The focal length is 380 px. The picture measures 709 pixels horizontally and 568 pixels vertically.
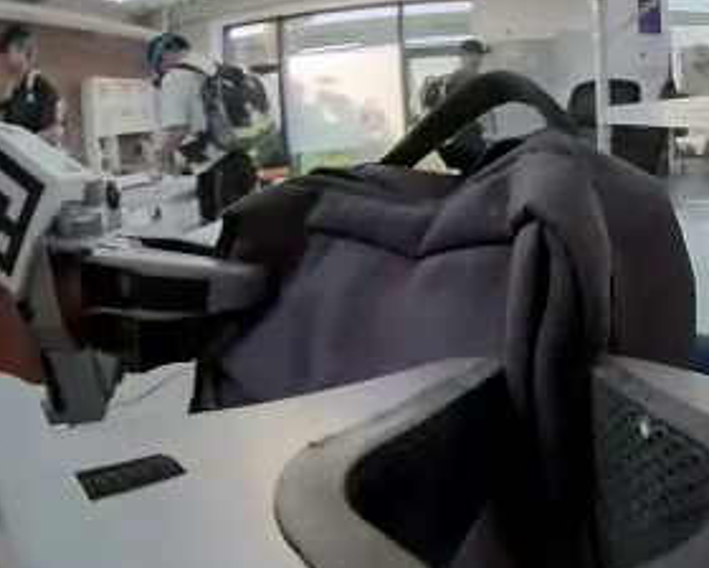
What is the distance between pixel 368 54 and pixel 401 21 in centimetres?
60.1

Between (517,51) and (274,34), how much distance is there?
3.367 m

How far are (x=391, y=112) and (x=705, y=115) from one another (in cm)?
471.1

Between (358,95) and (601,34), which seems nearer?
(601,34)

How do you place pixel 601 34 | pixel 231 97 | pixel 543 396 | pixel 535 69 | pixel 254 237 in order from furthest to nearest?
pixel 535 69 > pixel 231 97 > pixel 601 34 > pixel 254 237 > pixel 543 396

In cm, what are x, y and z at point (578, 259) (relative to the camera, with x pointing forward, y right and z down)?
(9.4, 6.0, -0.4)

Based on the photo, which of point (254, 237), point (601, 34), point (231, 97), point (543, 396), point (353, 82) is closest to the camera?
point (543, 396)

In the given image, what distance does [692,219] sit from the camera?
35.52 inches

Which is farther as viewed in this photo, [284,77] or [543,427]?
[284,77]

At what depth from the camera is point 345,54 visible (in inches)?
181.18

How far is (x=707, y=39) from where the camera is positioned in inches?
99.60

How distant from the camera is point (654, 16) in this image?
2636 mm

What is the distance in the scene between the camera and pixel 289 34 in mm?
4784

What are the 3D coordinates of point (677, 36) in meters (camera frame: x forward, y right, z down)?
(2.682, 3.526, -2.811)

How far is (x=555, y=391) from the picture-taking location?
9.7 centimetres

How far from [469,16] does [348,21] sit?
1615 mm

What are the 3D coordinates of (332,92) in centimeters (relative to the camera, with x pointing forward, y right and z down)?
(486.2, -42.8, -241.5)

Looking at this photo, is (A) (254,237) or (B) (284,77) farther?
(B) (284,77)

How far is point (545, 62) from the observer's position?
3.137 metres

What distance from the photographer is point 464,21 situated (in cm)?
382.0

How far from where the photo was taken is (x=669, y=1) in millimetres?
2545

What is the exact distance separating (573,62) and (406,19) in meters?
2.237

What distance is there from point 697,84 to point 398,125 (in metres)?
3.811
